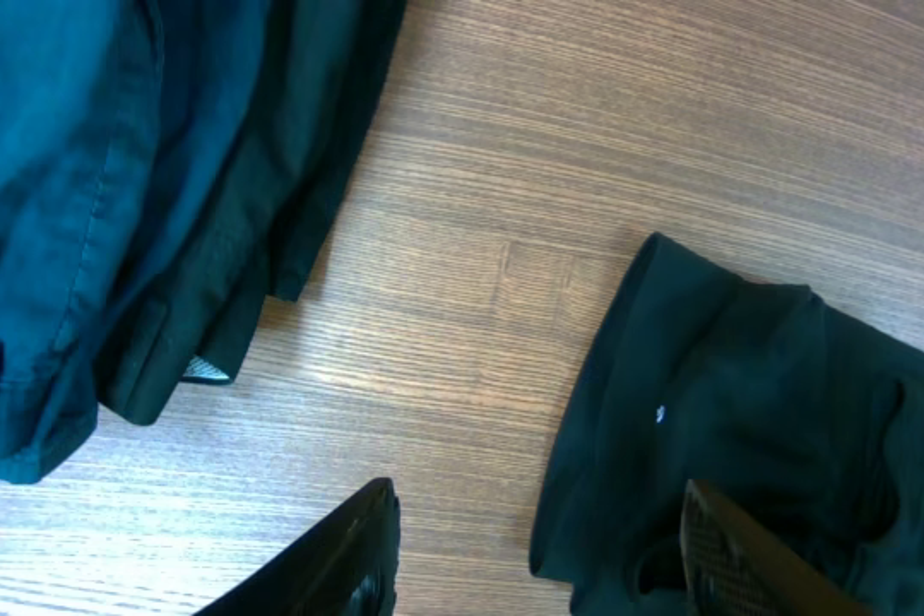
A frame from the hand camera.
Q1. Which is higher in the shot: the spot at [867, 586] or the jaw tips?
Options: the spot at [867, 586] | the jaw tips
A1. the jaw tips

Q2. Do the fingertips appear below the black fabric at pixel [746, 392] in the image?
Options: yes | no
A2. yes

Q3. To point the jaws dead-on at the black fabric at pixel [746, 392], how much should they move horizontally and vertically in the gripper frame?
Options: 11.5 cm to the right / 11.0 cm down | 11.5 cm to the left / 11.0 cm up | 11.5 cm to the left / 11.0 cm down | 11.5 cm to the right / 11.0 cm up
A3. 11.5 cm to the right / 11.0 cm down

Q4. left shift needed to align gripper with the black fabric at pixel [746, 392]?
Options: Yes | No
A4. No

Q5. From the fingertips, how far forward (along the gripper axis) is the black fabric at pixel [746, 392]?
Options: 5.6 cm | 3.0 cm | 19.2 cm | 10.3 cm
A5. 19.2 cm

